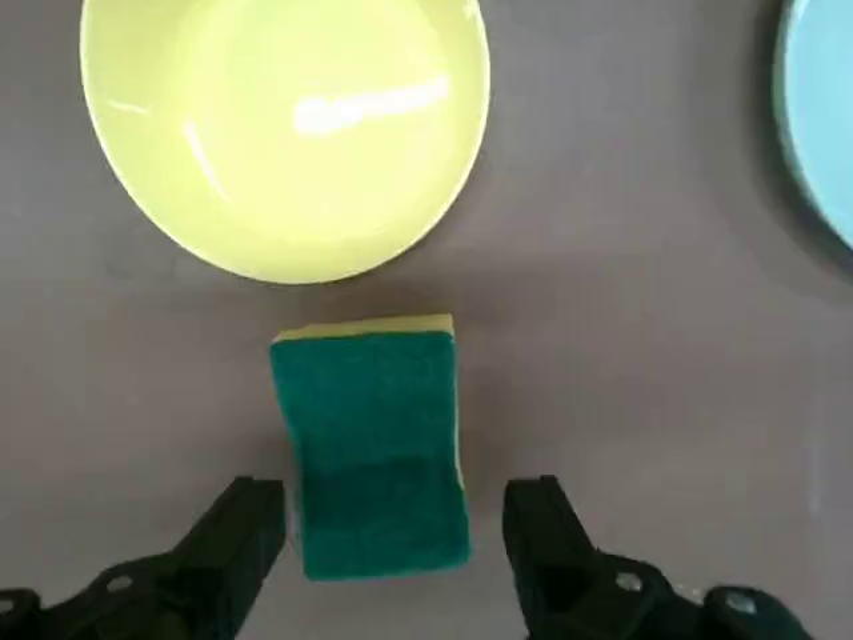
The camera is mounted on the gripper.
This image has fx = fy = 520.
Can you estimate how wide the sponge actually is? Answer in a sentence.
A gripper closing on the sponge needs an opening of about 6.2 centimetres.
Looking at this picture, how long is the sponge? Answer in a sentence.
The estimated length of the sponge is 9.9 centimetres.
